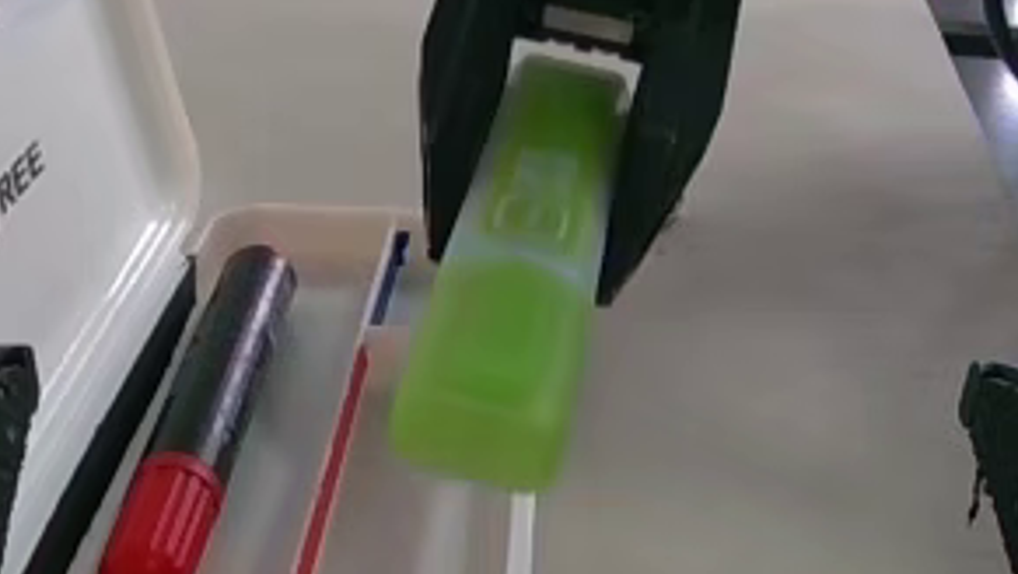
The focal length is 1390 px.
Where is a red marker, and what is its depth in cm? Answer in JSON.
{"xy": [173, 505], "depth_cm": 25.9}
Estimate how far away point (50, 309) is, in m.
0.27
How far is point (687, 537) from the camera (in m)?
0.27
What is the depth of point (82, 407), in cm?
27.3
